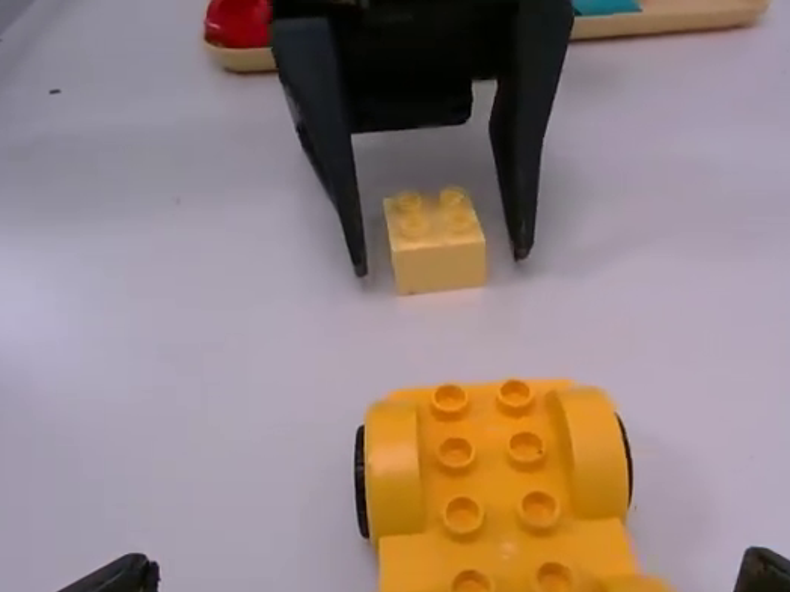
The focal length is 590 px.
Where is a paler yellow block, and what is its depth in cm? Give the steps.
Pixel: (436, 240)
Opposite edges: (390, 245), (483, 234)
Size in pixels = √((483 - 390)² + (245 - 234)²) = 94 px
Actual size ≈ 3.2 cm
Distance = focal length × actual size / size in pixels = 590 × 3.2 / 94 = 20.1 cm
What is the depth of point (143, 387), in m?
0.182
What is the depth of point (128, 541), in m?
0.146
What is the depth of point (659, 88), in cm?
33.1
